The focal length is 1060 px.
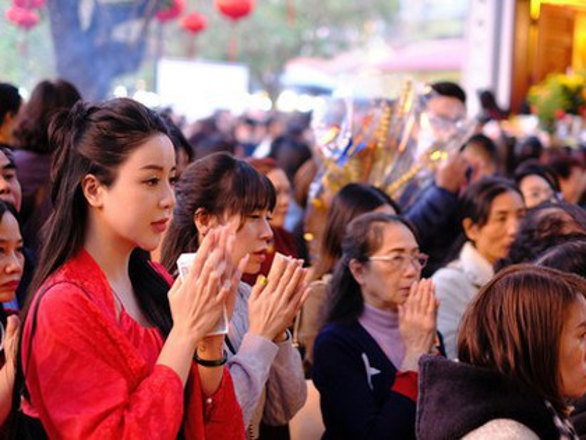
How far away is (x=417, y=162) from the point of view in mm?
5431

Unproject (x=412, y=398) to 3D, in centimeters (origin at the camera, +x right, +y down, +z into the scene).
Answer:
(33, 50, 296)

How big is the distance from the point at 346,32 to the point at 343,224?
2588 cm

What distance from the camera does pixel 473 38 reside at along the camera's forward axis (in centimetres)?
1303

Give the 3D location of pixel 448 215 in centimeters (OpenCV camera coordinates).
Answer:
(76, -2, 515)

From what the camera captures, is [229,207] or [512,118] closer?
[229,207]

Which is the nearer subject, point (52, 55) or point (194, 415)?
point (194, 415)

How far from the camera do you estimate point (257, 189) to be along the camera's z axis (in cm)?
288

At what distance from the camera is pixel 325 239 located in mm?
4190

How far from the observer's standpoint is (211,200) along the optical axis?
9.44ft

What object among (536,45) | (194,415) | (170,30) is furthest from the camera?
(170,30)

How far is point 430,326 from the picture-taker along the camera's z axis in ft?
9.87

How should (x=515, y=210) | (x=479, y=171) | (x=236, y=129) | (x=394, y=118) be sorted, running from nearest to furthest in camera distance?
1. (x=515, y=210)
2. (x=394, y=118)
3. (x=479, y=171)
4. (x=236, y=129)

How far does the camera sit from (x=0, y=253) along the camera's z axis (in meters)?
2.71

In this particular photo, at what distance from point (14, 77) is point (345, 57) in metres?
17.6

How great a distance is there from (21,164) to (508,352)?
2.90 metres

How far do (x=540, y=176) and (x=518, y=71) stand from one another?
24.0 feet

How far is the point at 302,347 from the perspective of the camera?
4080 millimetres

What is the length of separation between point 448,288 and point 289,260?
5.75 ft

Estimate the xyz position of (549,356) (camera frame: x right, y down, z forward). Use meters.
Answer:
(0.53, 0.28, 2.18)

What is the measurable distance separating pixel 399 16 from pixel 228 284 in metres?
30.3

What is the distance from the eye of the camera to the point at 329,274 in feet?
13.3

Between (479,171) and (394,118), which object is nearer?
(394,118)
